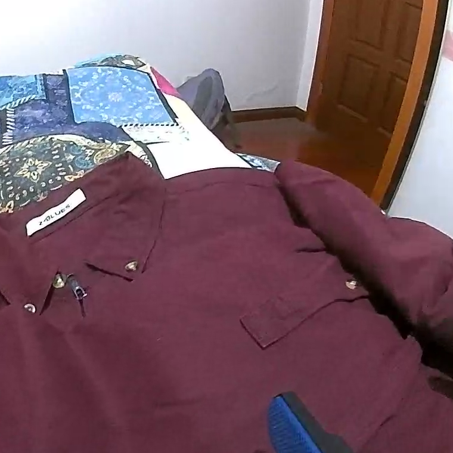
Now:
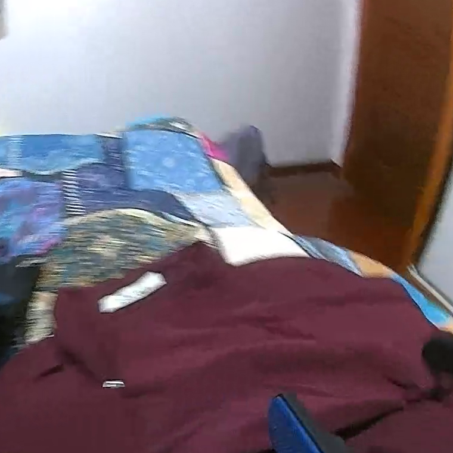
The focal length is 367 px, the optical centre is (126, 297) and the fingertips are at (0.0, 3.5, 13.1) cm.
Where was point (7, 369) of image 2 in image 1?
out of view
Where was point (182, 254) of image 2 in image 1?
[108, 168]
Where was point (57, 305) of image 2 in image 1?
out of view
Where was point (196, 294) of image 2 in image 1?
[122, 209]
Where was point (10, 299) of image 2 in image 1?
out of view
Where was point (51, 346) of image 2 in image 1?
out of view
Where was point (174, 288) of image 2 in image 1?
[98, 204]
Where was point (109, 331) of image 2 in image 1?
[29, 254]
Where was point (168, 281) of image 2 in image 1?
[92, 197]
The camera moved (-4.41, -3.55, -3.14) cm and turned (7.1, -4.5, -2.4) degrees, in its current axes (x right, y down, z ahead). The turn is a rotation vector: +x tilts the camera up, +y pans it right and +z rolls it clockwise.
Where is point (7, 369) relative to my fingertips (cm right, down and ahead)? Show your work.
Match in image 1: out of view, so can't triangulate
Depth ≈ 33.6 cm
Right of the camera ≈ -11.5 cm
Down from the camera ≈ 6.9 cm
Offset = (right, down, depth) − fingertips = (-11.5, 6.9, 33.6) − (0.0, 3.5, 13.1) = (-11.5, 3.4, 20.5) cm
Between the fingers? no
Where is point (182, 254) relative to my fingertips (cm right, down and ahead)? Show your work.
Match in image 1: (108, 168)
Lens distortion: small
Corrected for the turn = (108, 168) rotated by (-7.1, 4.5, 2.4) degrees = (141, 217)
Parallax in x = 141 − 182 = -41 px
Pixels from centre = 141 − 126 = 15 px
Depth = (focal length × move right − pixels from centre × move ahead) / parallax = (367 × (-4.41) − 15 × (-3.14)) / (-41) = (-1618.47 − (-47.1)) / (-41) = -1571.37 / (-41) = 38.3 cm
Right of the camera = (x − centre x) × depth / focal length = (182 − 126) × 38.3 / 367 = 5.8 cm
Down from the camera = (y − centre y) × depth / focal length = (254 − 297) × 38.3 / 367 = -4.5 cm
Offset = (right, down, depth) − fingertips = (5.8, -4.5, 38.3) − (0.0, 3.5, 13.1) = (5.8, -8.0, 25.2) cm
Between the fingers? no
